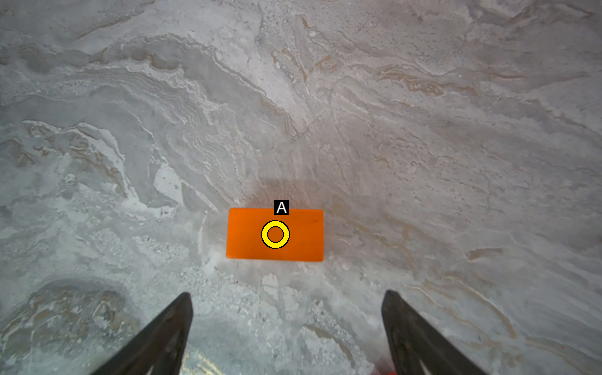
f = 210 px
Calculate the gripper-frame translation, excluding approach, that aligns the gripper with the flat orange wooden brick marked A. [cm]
0.9 cm to the left; 0.4 cm up

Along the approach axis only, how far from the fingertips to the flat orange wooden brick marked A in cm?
about 4.0 cm

